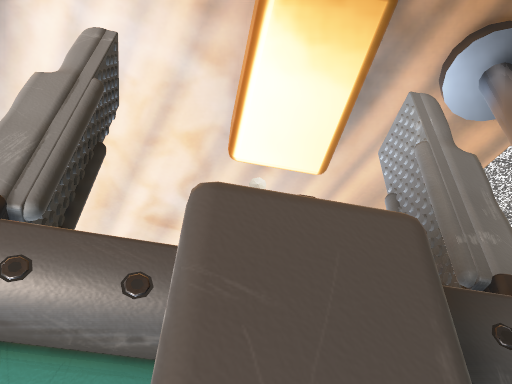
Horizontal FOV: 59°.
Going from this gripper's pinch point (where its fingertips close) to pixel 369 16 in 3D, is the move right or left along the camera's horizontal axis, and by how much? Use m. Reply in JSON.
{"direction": "right", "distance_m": 0.036}

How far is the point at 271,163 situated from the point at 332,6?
0.231 ft

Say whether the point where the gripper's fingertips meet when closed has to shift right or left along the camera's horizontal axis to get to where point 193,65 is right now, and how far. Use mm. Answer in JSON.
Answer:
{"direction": "left", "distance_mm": 29}

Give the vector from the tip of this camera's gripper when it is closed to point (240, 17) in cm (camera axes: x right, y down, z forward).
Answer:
(-0.8, -3.7, 2.5)

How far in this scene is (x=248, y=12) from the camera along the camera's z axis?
7.04 inches

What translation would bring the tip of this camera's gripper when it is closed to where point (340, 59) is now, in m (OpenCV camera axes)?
(0.028, -0.014, 0.004)

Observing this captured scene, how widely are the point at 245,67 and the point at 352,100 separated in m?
0.04

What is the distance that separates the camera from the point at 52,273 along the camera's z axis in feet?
0.22

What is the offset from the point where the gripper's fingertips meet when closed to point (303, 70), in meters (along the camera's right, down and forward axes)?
(0.015, -0.011, 0.008)

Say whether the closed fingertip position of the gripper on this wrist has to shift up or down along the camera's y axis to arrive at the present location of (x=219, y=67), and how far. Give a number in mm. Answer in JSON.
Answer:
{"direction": "up", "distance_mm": 22}

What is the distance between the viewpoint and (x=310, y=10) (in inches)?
5.80

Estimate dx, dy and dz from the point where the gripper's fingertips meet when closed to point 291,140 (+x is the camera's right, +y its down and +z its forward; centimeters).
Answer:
(1.3, 1.1, 3.0)

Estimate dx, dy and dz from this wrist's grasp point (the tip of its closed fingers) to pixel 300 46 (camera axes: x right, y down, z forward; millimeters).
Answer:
(14, -18, 1)

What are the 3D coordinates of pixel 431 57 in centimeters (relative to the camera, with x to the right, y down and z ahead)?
(7.4, -5.6, 19.0)

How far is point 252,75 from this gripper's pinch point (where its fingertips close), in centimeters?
1.5

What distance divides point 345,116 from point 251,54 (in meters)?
0.04

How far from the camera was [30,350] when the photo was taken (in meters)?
0.06

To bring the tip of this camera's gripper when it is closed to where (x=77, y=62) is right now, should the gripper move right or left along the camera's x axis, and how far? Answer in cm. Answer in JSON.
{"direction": "left", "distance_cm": 5.0}

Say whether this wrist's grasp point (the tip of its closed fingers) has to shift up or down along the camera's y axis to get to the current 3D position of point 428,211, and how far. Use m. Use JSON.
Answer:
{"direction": "down", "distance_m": 0.038}

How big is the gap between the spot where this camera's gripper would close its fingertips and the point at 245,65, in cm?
1.9
